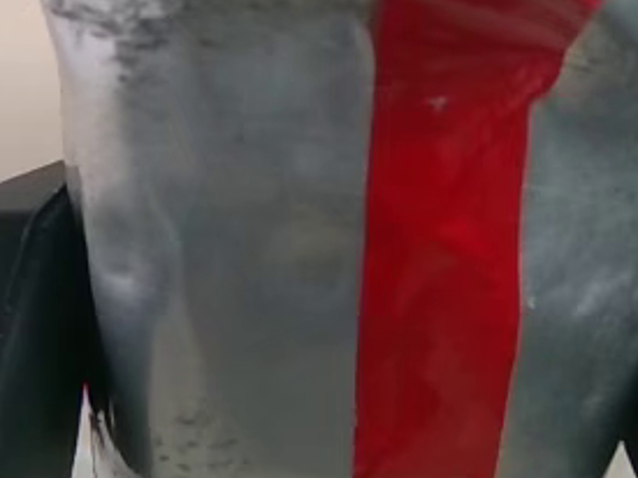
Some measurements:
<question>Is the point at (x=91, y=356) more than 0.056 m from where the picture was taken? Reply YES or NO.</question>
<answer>YES</answer>
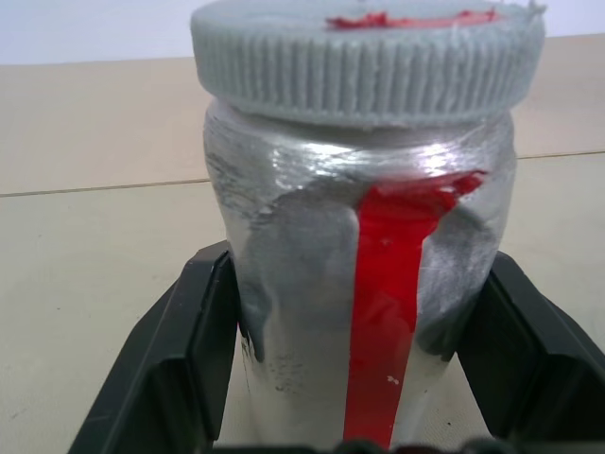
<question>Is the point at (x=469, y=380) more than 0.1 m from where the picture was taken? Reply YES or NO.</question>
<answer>NO</answer>
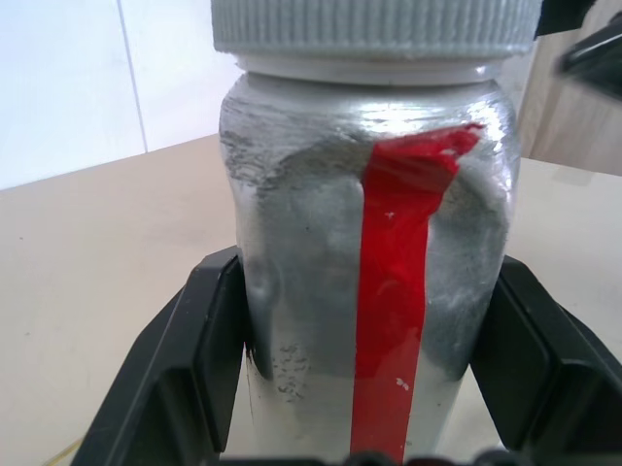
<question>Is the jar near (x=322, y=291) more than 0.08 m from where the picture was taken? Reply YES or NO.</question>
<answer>NO</answer>
